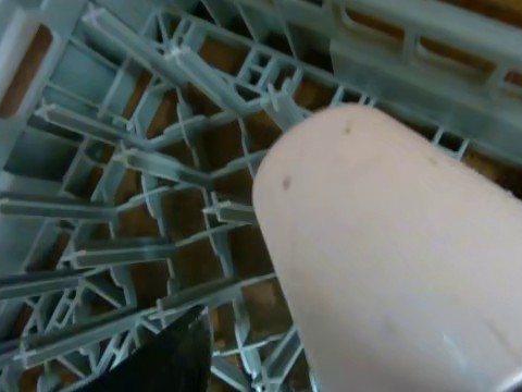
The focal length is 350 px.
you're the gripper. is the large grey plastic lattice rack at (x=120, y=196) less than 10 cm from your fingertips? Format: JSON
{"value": false}
